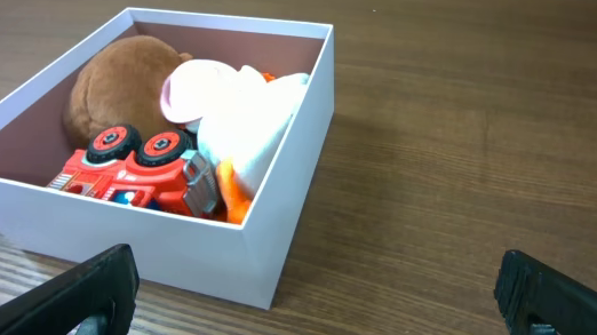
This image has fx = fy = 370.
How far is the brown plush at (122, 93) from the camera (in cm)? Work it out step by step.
Physical span ≈ 5.9 cm
Edges: (77, 81), (159, 104)
Apparent span = √((159 - 77)² + (104 - 81)²) = 85 px
Depth = focal length × physical span / apparent span = 370 × 5.9 / 85 = 25.7 cm
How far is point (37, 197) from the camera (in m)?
0.187
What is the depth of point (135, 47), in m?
0.287
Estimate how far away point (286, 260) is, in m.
0.249
